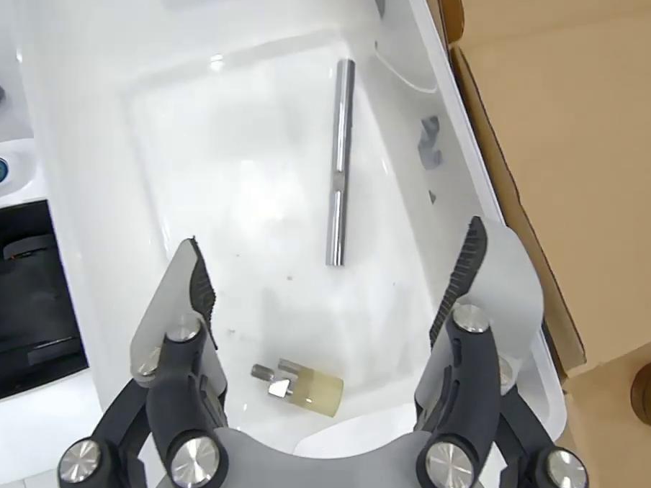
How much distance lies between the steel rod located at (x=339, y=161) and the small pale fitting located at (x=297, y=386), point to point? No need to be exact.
15 centimeters

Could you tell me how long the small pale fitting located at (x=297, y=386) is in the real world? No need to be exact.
6 centimeters

